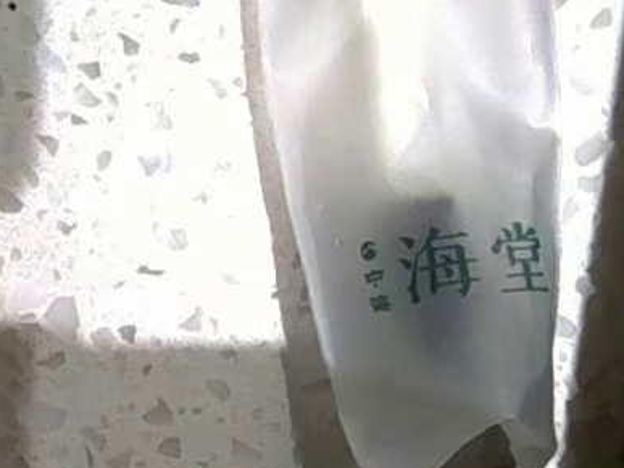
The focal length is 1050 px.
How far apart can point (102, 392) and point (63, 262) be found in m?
0.019

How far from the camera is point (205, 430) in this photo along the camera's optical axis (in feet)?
0.491

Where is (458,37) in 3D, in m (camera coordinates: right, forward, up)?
(0.018, 0.141, 0.025)

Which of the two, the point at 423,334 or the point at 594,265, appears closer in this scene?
the point at 423,334

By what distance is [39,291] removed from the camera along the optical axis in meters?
0.143

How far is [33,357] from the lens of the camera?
0.470 feet

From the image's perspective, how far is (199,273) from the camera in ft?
0.485

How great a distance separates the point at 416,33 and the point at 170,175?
0.037m

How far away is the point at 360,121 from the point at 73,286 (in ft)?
0.147

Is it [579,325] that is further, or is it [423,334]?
[579,325]

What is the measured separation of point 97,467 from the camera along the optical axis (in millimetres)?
146

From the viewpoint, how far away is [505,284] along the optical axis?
0.439 ft

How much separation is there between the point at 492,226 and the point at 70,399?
6.2cm

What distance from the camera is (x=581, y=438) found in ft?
0.536

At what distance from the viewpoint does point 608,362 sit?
0.537 feet

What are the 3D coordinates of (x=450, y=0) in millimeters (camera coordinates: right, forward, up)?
(17, 140, 29)

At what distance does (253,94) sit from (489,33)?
0.032 meters

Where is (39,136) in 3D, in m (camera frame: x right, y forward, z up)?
(-0.037, 0.141, 0.013)

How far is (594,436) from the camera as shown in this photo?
16.4 centimetres

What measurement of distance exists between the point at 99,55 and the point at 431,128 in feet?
0.148
